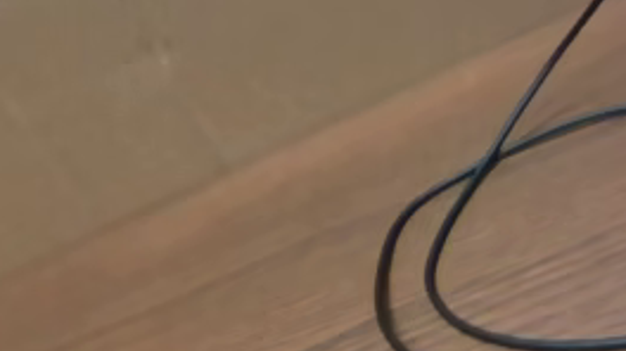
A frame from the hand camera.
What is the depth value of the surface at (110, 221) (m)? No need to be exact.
0.69 meters
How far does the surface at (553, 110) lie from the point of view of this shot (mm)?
502 millimeters
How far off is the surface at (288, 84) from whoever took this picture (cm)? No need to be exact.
63 centimeters
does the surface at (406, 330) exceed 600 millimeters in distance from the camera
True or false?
False
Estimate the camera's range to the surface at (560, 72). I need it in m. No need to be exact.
0.54 meters
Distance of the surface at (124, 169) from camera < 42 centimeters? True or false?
False
